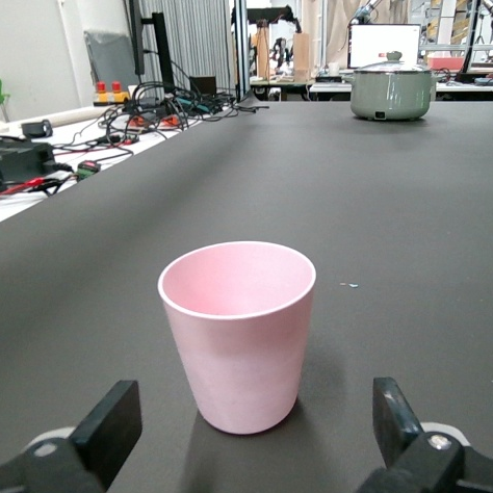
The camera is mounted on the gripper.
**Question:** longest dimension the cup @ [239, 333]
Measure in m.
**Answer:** 0.099

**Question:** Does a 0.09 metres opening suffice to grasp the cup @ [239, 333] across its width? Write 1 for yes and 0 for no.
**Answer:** 1

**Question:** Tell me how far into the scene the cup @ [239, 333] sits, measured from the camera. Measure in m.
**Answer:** 0.166

